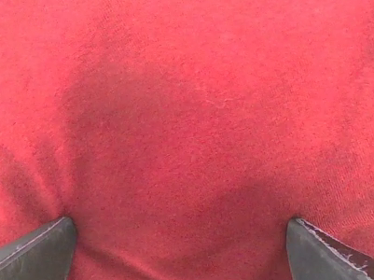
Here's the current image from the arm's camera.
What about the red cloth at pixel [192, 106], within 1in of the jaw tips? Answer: nope
